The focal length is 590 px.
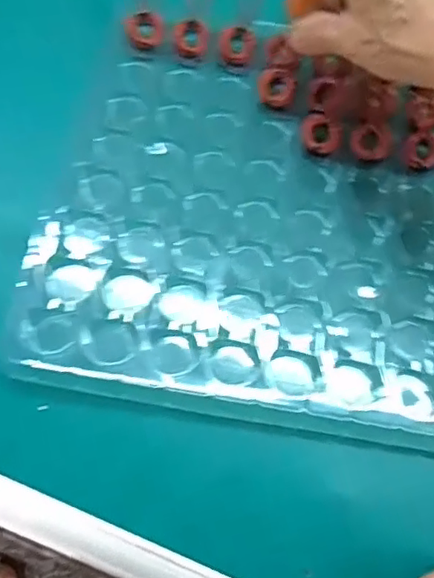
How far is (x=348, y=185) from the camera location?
382 mm

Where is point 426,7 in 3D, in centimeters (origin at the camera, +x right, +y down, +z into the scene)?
(10.7, -14.4, 29.9)

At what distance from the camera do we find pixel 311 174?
1.271 feet

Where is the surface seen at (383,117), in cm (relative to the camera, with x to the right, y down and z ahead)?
(11.1, -11.5, 39.3)

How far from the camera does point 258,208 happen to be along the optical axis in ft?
1.240

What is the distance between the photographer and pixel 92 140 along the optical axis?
394 mm

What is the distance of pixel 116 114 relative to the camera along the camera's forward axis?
405 mm

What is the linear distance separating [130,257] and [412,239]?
0.568 feet

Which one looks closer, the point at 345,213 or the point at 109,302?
the point at 109,302

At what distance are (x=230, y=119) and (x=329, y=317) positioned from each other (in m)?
0.160

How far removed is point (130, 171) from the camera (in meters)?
0.382

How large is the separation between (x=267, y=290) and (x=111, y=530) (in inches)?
6.13

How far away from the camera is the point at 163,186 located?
38.0 centimetres

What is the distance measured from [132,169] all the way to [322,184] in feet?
0.408

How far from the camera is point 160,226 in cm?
36.5

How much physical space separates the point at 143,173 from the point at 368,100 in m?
0.160

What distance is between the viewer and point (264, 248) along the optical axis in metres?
0.363

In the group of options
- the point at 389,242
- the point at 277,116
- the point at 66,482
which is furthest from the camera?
the point at 277,116

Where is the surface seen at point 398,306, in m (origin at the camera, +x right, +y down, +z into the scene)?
(0.107, 0.010, 0.341)

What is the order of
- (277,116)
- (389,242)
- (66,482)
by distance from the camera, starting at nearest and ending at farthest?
(66,482)
(389,242)
(277,116)

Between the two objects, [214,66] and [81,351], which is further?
[214,66]

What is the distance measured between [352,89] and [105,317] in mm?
227

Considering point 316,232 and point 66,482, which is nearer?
point 66,482
